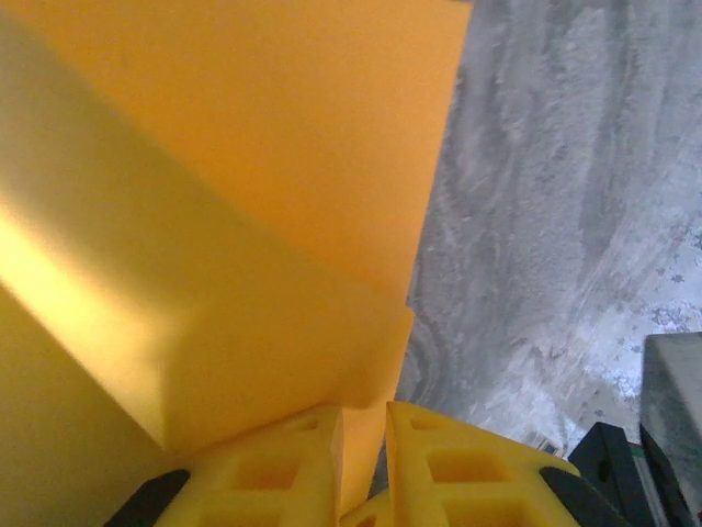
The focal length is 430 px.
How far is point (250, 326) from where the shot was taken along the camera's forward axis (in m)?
0.067

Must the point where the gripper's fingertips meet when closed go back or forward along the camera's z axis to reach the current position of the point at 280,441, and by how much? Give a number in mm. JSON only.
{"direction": "back", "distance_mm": 21}

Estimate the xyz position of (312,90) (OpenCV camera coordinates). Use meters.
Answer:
(-0.006, -0.023, 0.057)

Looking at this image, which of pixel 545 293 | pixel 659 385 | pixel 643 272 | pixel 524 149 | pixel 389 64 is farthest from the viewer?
pixel 643 272

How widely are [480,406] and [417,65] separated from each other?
6.63 inches

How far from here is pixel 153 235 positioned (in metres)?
0.052

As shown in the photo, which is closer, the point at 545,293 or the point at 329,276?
the point at 329,276

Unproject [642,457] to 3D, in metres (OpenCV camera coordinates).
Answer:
(0.090, 0.060, 0.133)

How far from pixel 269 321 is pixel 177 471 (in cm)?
2.6

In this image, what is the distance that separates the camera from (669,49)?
0.163m

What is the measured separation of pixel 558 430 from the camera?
1.537ft

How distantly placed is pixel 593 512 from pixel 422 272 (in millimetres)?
60

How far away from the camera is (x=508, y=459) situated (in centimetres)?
6.5

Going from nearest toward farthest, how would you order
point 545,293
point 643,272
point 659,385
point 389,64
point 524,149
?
1. point 389,64
2. point 659,385
3. point 524,149
4. point 545,293
5. point 643,272

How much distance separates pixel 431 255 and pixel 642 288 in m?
0.436

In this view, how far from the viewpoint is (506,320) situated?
166 mm

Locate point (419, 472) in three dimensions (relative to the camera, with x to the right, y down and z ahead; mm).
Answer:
(9, 30, 62)

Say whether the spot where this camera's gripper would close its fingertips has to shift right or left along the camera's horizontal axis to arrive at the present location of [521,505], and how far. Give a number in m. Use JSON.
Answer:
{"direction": "right", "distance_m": 0.020}

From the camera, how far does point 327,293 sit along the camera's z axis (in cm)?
7.5

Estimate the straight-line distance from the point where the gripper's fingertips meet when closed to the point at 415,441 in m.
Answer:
0.025

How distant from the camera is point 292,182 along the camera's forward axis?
61 mm

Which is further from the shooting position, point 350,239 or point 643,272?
point 643,272

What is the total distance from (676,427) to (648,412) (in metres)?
0.016

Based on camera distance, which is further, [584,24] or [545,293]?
[545,293]

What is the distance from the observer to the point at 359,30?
58 millimetres

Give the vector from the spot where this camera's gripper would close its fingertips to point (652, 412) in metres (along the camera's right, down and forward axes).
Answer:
(0.068, 0.000, 0.007)
